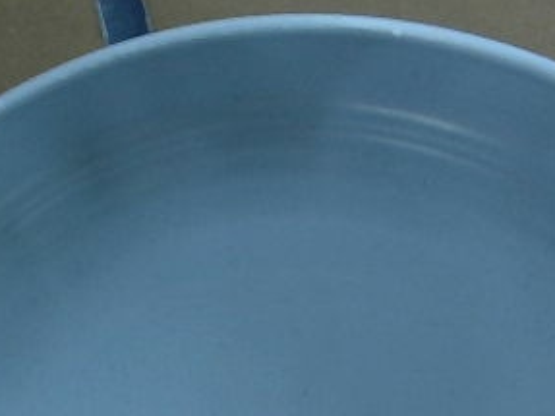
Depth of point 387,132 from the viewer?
6.2 in
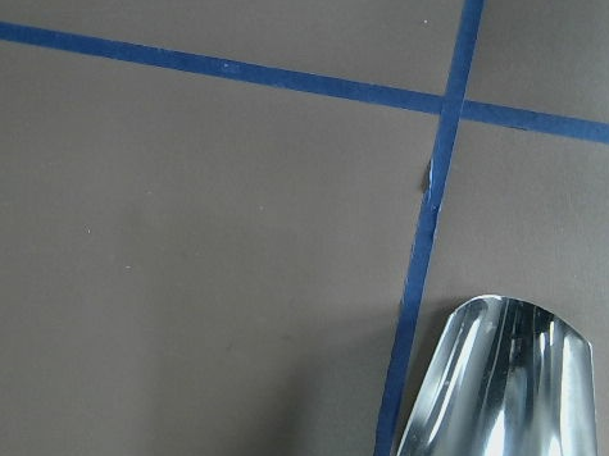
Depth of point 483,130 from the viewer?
12.2 in
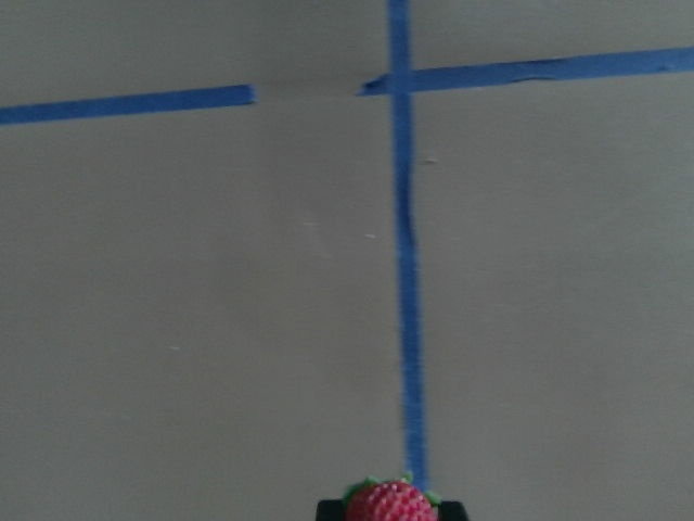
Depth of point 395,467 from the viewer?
9.3 in
